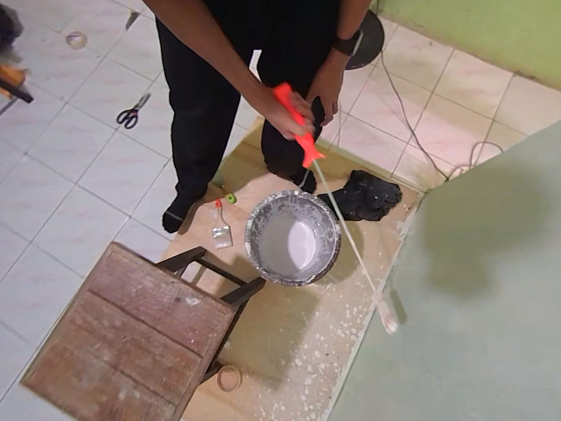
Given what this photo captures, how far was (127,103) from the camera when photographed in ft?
4.040

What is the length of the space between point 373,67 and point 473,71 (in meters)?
0.493

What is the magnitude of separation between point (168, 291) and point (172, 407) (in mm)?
204

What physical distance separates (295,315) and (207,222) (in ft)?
1.714

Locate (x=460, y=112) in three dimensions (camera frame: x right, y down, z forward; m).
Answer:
(0.868, -0.472, 1.244)

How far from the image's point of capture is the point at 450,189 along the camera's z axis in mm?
991

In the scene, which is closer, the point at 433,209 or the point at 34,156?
the point at 433,209

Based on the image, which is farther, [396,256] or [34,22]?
[34,22]

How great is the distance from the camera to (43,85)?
1215 mm

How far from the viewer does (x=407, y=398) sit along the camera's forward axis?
63.1 centimetres

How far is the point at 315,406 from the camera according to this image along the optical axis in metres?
0.941

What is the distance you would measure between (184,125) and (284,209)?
0.441 m

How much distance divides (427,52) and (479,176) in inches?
30.47

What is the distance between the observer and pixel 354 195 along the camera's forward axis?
1.094 meters

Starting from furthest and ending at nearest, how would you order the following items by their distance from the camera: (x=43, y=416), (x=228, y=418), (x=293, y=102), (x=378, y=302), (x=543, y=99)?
(x=543, y=99)
(x=43, y=416)
(x=228, y=418)
(x=378, y=302)
(x=293, y=102)

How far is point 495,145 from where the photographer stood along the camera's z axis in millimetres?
1166

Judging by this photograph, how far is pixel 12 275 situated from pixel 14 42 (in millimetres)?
1110

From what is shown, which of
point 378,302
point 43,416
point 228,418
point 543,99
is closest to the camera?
point 378,302

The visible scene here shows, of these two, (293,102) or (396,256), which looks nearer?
(293,102)

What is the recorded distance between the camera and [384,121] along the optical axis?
3.983 feet

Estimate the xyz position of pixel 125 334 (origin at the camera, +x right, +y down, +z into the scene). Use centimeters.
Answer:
(-30.0, 24.1, 50.0)

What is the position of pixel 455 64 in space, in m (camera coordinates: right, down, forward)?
(0.872, -0.726, 1.287)

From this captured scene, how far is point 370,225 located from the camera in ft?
3.586
